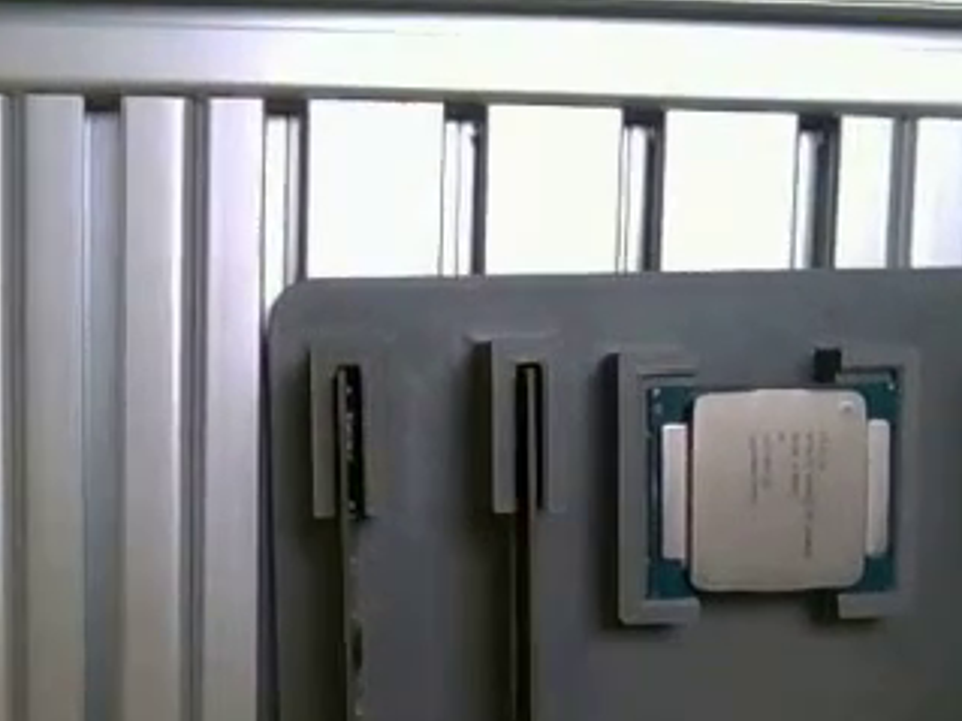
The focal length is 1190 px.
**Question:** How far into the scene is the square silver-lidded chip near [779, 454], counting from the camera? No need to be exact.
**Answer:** about 10 inches

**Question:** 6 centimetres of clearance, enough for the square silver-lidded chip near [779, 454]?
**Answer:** yes

